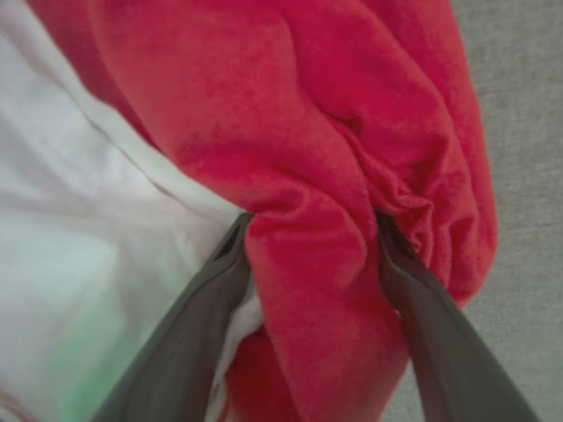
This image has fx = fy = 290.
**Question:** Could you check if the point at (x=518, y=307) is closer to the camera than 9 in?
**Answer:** Yes.

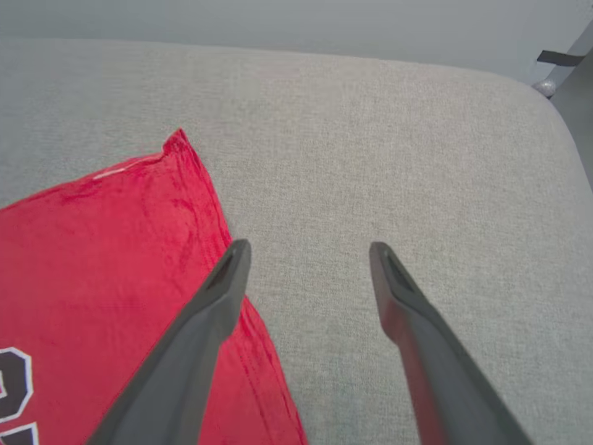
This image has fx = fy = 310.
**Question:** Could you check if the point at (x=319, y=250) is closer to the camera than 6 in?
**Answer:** No.

